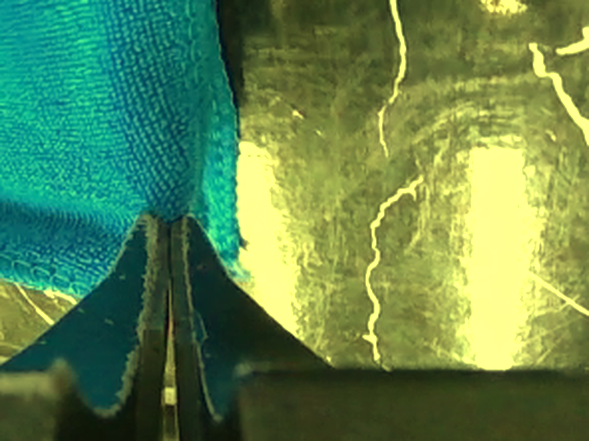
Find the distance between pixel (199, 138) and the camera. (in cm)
The camera is 16.2 cm from pixel (199, 138).
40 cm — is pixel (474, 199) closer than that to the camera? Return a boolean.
true
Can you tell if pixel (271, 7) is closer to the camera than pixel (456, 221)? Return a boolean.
true
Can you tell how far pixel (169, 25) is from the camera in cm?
It's roughly 14.4 cm from the lens.
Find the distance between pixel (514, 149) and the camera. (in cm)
About 15.8 cm from the camera.
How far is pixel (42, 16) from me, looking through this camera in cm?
Estimated at 15.1 cm.
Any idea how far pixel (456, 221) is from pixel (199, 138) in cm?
About 5.8 cm apart.
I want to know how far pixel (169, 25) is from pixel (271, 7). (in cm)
It's about 2.0 cm.
